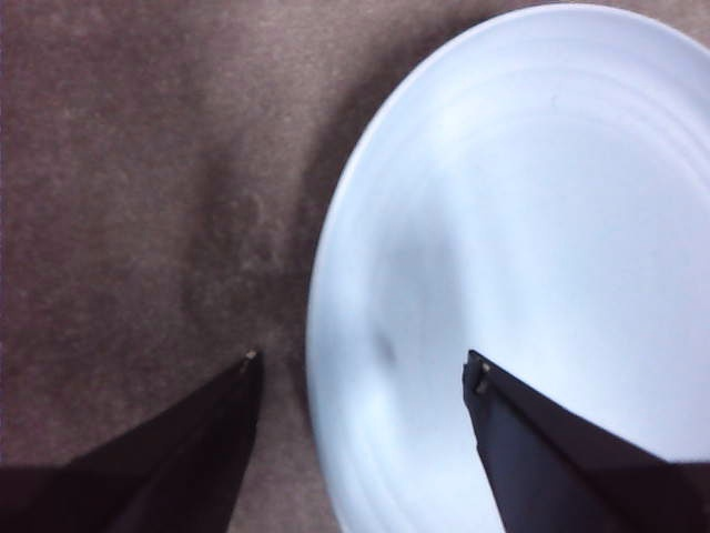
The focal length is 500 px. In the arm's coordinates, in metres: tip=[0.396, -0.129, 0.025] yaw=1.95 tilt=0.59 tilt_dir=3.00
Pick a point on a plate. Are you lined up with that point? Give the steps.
Plate: at (534, 221)
Spot straight below the gripper: (353, 367)
Error right in the picture ≈ 0.063 m
Error up in the picture ≈ 0.046 m
Picture right, in the arm's axes = (cos(yaw), sin(yaw)) = (cos(1.95), sin(1.95)) = (-0.370, 0.929)
Picture up, in the arm's axes = (-sin(yaw), cos(yaw)) = (-0.929, -0.370)
Move = error right · picture right + error up · picture up = 0.063 · (-0.370, 0.929) + 0.046 · (-0.929, -0.370) = (-0.066, 0.042) m
New position = tip + move = (0.396, -0.129) + (-0.066, 0.042) = (0.330, -0.087) m
Length of the move = √((-0.066)² + 0.042²) = 0.078 m
Lined up (within 0.02 m)? 0.078 ≥ 0.02, so no
